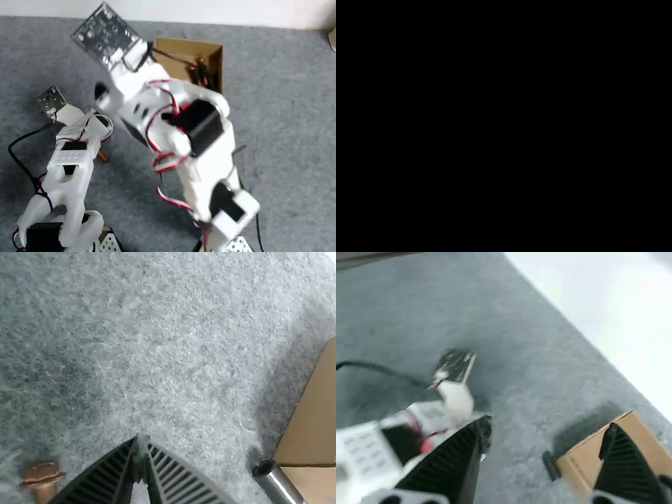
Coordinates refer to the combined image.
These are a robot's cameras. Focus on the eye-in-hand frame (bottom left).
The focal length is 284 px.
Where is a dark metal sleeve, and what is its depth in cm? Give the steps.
Pixel: (278, 486)
Opposite edges: (267, 494), (288, 478)
Apparent size = sqrt((288 - 267)^2 + (494 - 478)^2) = 26 px
True size ≈ 1.8 cm
Distance from the camera = focal length * true size / apparent size = 284 * 1.8 / 26 = 19.7 cm
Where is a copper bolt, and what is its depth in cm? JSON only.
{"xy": [41, 478], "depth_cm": 12.9}
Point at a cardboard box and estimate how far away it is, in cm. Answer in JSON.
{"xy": [325, 422], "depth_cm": 19.3}
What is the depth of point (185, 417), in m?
0.185
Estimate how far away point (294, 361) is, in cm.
24.6
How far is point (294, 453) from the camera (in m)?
0.196
